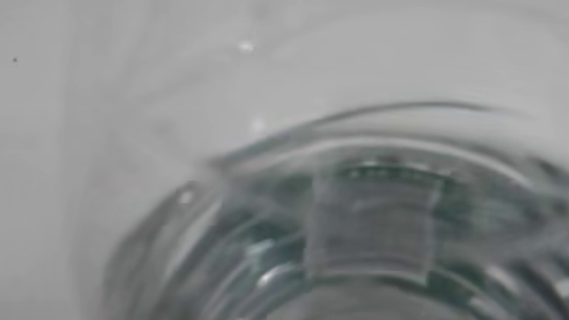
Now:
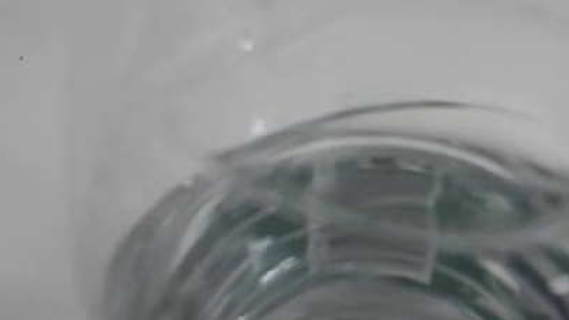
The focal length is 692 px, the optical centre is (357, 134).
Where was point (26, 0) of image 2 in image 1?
[17, 1]
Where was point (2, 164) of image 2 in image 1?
out of view
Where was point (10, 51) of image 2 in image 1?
[1, 52]
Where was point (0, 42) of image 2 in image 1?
out of view
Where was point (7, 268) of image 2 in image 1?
out of view
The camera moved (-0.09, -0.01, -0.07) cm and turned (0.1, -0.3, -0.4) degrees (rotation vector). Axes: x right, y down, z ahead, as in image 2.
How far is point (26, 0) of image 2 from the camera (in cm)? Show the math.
In image 1: (17, 1)
Lens distortion: small
Without the rotation = (17, 1) rotated by (-0.1, 0.3, 0.4) degrees = (23, 0)
Parallax in x = 23 - 26 = -3 px, too small to triangulate
Estimated depth ≈ 29.9 cm
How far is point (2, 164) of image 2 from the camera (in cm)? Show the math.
In image 1: out of view, so can't triangulate
Estimated depth ≈ 21.4 cm
